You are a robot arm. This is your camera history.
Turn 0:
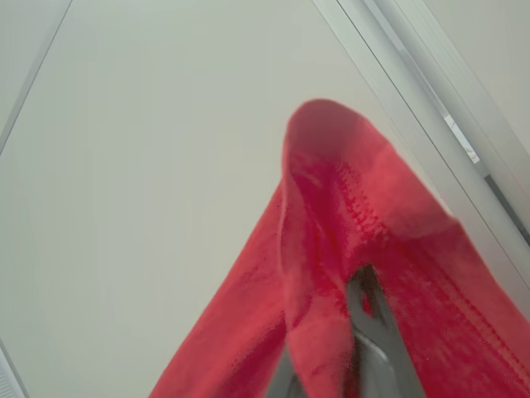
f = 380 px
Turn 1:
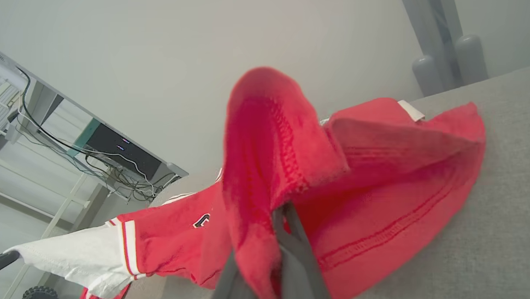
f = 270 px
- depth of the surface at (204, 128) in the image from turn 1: 847mm
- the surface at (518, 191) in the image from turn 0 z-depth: 218mm
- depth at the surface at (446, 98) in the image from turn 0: 241mm
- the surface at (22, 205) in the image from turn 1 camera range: 1862mm
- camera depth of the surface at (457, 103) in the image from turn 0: 236mm
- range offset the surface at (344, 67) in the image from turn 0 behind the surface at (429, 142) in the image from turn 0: 39mm
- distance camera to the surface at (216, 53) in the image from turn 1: 619mm
